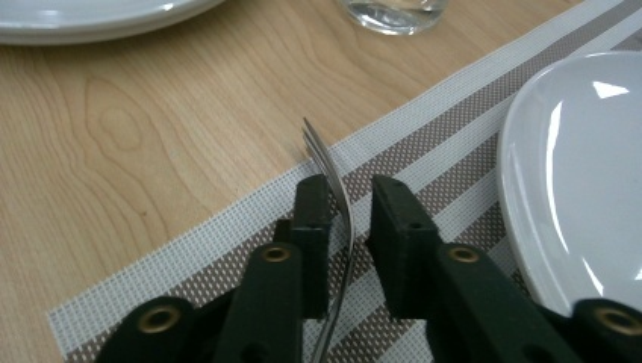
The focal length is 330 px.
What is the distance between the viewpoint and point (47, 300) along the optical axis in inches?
3.92

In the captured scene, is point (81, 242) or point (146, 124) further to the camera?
point (146, 124)

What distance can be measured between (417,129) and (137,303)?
0.418ft

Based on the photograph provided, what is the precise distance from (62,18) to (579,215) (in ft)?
0.71

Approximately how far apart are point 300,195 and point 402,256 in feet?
0.10

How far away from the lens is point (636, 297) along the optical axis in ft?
0.39

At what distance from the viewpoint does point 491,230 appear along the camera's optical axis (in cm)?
12.9

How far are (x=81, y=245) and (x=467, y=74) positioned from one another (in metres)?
0.18

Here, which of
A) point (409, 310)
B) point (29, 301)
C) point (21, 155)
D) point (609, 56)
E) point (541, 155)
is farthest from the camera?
point (609, 56)

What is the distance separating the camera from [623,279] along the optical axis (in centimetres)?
12.2

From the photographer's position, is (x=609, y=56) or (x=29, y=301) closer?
(x=29, y=301)

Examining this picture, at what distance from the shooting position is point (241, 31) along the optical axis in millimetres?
168

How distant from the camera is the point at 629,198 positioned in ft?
0.46

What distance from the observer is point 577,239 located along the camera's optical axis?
12.8 cm

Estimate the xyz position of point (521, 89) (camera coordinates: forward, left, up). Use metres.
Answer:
(0.144, -0.089, 0.040)

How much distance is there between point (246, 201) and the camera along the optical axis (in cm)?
12.2

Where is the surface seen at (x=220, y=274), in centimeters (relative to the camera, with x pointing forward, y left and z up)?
(10.9, 3.3, -3.1)
